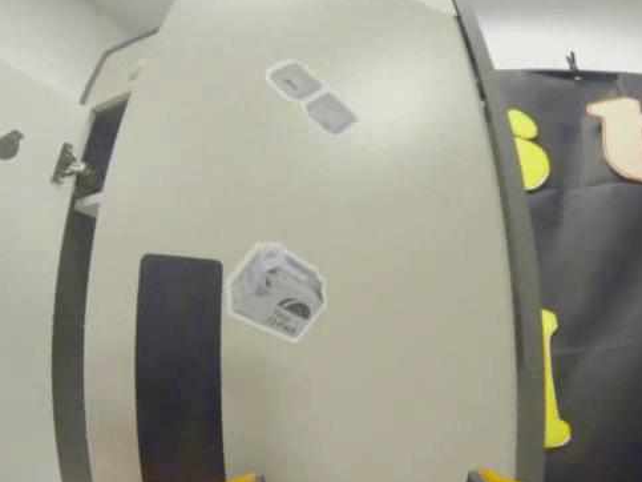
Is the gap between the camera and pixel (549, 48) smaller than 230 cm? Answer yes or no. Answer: yes
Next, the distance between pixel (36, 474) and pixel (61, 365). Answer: 15.7 cm
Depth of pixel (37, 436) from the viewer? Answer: 36.3 cm
